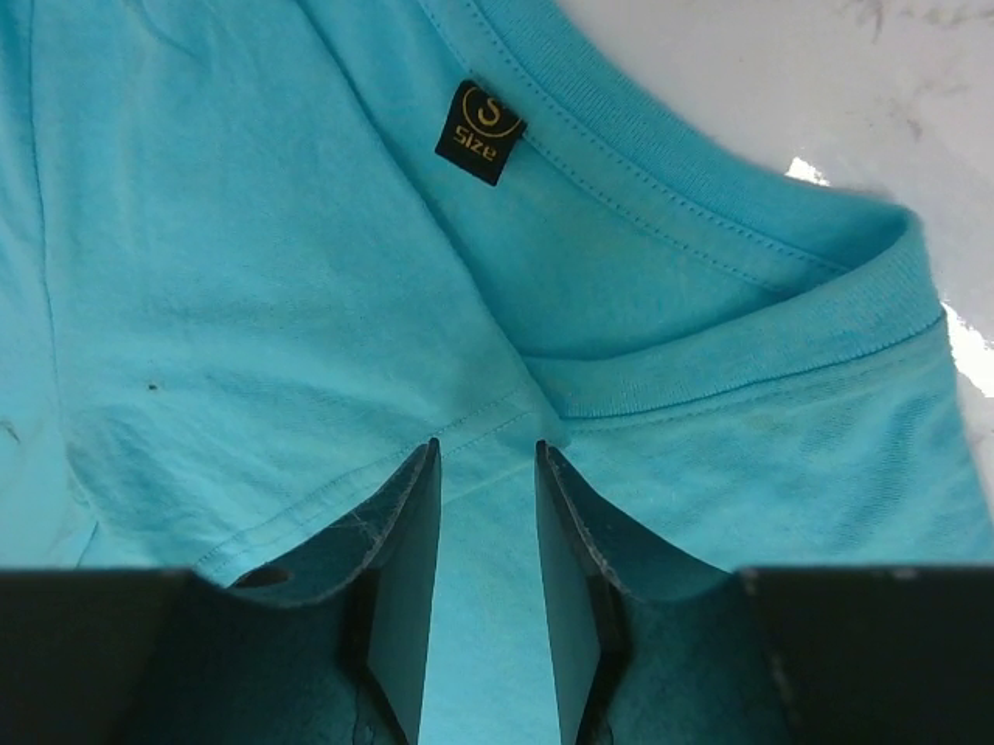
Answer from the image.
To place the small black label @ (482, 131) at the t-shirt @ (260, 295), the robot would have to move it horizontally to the left in the image.
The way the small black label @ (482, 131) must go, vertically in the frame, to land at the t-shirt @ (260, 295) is down.
